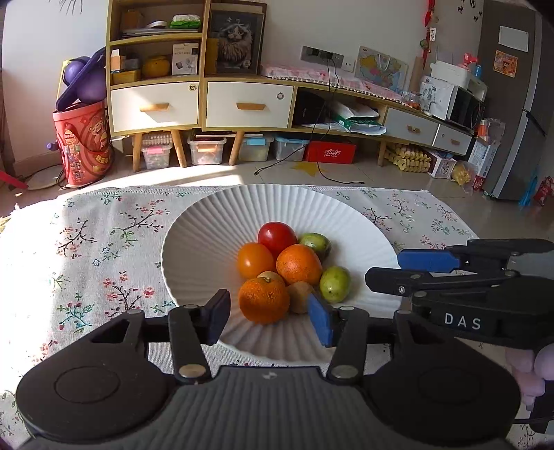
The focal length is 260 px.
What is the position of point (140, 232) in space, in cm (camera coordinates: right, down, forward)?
(-14.2, -0.6, 25.9)

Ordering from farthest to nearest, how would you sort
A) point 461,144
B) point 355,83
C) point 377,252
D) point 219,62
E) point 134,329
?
point 461,144 > point 355,83 > point 219,62 > point 377,252 > point 134,329

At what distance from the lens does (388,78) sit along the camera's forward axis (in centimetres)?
125.3

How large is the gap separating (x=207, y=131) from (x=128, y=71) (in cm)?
44.4

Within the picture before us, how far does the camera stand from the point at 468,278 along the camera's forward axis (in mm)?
108

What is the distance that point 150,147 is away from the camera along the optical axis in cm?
96.8

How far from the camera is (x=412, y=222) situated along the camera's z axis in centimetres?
36.2

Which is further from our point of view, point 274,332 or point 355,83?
point 355,83

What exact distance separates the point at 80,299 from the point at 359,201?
1.270 feet

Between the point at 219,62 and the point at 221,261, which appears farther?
the point at 219,62

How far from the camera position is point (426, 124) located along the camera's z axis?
3.987 ft

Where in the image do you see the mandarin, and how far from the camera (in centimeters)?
(264, 300), 16.7 centimeters

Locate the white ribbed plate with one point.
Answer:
(194, 242)

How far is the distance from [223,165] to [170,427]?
45.52 inches

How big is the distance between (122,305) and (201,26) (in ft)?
3.303

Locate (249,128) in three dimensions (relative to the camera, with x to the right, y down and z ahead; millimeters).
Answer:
(-85, -456, 1017)

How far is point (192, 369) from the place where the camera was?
61 mm

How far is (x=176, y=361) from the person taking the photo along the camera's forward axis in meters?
0.063

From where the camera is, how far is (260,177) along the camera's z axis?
42.67 inches
